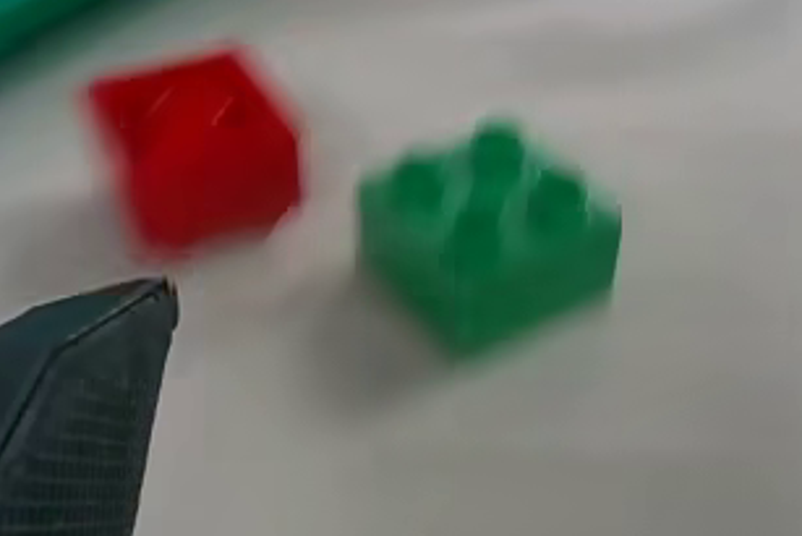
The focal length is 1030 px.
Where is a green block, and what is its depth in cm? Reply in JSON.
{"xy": [487, 234], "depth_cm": 16.0}
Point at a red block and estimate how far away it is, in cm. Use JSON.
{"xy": [202, 142], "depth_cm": 17.8}
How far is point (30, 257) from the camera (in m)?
0.18
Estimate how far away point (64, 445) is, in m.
0.07
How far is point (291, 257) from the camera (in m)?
0.19
